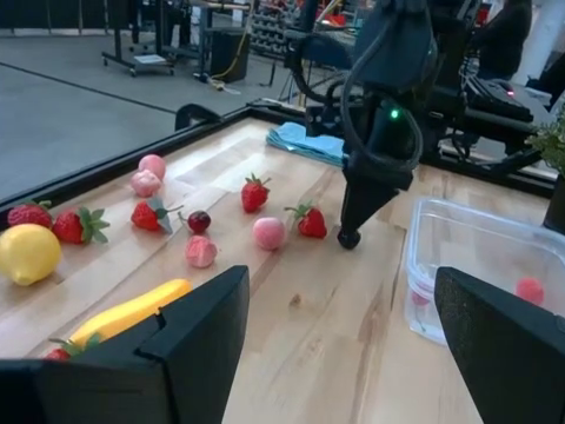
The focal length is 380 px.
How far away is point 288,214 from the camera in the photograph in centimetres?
48.2

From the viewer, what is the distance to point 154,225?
0.411 m

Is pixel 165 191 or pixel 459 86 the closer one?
pixel 165 191

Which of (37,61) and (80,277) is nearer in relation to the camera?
(80,277)

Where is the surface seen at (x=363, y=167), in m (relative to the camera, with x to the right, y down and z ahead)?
(0.071, -0.039, 0.332)

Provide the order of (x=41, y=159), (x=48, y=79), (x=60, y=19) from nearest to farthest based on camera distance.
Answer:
(x=41, y=159), (x=48, y=79), (x=60, y=19)

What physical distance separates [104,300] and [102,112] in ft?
9.486

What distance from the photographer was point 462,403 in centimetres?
26.8

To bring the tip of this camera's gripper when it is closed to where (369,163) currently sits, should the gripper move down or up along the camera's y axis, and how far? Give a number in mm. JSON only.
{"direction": "up", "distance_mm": 63}

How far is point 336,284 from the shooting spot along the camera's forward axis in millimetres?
372

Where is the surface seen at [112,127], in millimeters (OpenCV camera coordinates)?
(-1130, -561, 2626)

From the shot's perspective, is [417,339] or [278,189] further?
[278,189]

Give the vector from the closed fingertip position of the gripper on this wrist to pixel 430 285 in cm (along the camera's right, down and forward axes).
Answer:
(10.1, 3.9, 18.9)

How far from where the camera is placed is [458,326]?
0.090 metres

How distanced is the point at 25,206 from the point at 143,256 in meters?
0.115

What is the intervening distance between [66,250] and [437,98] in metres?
0.615

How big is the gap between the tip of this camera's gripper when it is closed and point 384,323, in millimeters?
248

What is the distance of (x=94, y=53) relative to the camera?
13.832 ft

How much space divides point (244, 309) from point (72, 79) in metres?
3.923

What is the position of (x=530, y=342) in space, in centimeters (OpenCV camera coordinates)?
(4.5, 2.4, 6.5)

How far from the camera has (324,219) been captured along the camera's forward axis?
449 mm

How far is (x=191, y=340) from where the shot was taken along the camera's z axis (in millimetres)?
68

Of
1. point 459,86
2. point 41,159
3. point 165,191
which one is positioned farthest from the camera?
point 41,159

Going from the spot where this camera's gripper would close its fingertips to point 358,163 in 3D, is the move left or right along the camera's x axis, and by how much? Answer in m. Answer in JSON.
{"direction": "right", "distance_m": 0.049}

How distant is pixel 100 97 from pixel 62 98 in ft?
0.846

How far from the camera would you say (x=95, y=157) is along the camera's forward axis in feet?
7.383

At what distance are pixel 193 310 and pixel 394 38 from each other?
276 mm
